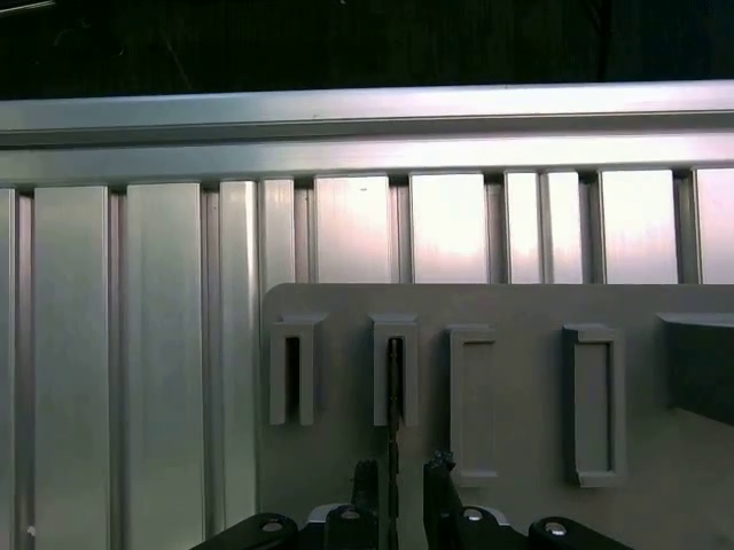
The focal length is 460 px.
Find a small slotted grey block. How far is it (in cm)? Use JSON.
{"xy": [594, 430], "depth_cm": 17.0}
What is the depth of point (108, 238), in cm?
18.9
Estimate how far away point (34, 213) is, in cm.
19.0
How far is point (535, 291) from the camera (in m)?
0.181
